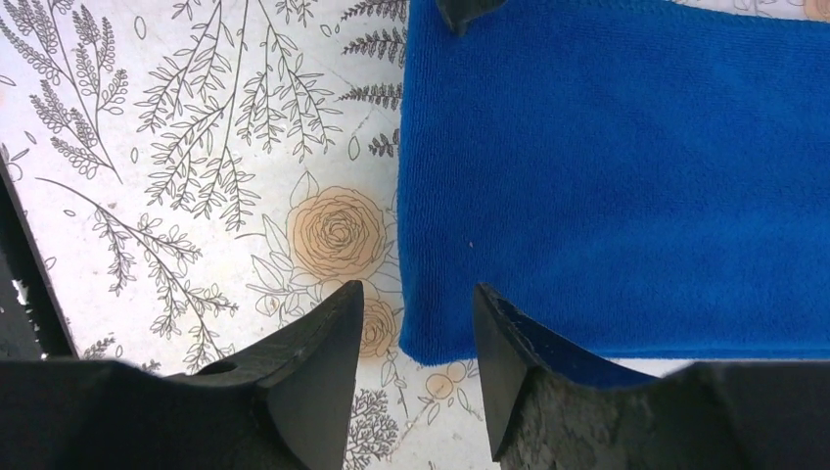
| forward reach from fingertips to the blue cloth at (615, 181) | 47 millimetres |
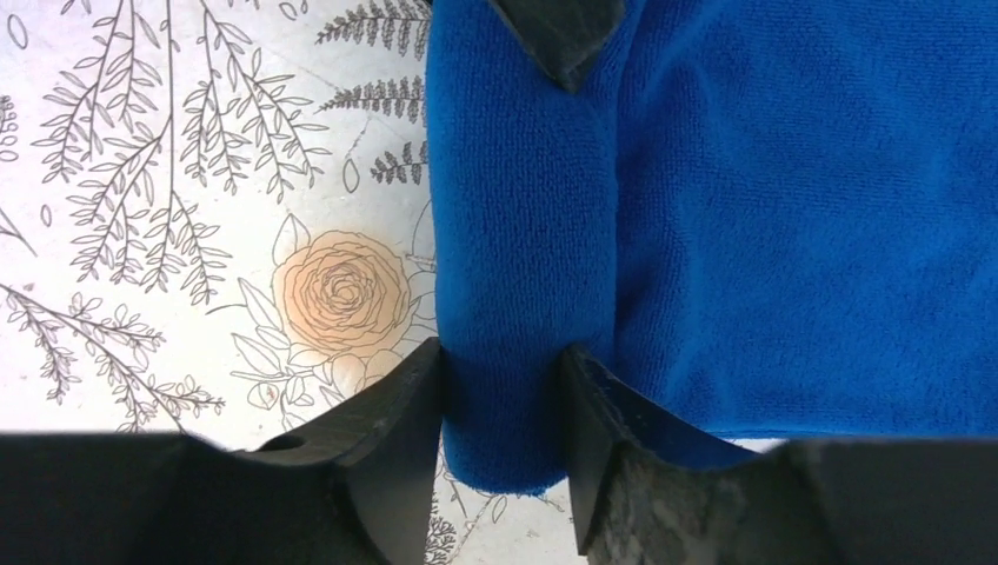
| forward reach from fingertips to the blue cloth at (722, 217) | 29 millimetres |
